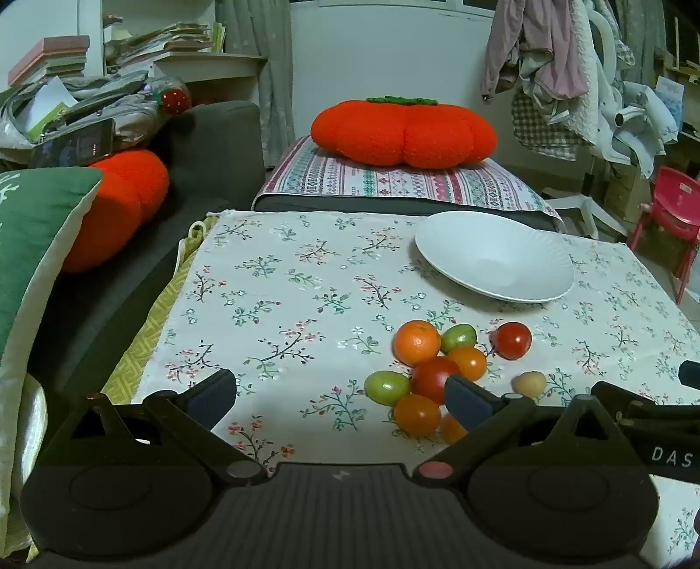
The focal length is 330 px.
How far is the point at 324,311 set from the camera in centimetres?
33.4

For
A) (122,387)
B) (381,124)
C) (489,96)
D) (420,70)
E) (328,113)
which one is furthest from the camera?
(420,70)

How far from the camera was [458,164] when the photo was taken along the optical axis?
55.6 cm

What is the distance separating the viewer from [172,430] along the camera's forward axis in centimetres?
7.1

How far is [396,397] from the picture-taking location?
0.24 m

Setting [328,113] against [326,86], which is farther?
[326,86]

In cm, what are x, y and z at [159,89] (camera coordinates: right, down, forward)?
(-30.1, -35.0, 39.7)

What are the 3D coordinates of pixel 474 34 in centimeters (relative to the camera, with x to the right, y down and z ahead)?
(75.4, -148.8, 126.0)

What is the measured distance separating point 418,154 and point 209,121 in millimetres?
354

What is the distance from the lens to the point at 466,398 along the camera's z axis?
0.11 m

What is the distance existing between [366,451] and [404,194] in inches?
15.69

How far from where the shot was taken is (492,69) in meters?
0.90

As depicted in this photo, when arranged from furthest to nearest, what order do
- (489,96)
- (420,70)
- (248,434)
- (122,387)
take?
1. (420,70)
2. (489,96)
3. (122,387)
4. (248,434)

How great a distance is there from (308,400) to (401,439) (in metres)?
0.08

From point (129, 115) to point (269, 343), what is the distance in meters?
0.42

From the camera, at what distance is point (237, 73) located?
4.186 ft

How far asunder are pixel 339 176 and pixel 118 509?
53.7cm

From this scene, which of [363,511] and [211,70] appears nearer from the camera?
[363,511]

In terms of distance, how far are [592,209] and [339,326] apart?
151.6cm

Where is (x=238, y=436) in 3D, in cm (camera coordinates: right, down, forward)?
(-7.6, 10.2, 22.1)

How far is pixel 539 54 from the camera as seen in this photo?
0.72 meters

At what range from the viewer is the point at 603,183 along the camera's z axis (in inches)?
61.01

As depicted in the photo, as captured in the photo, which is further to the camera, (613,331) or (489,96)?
(489,96)
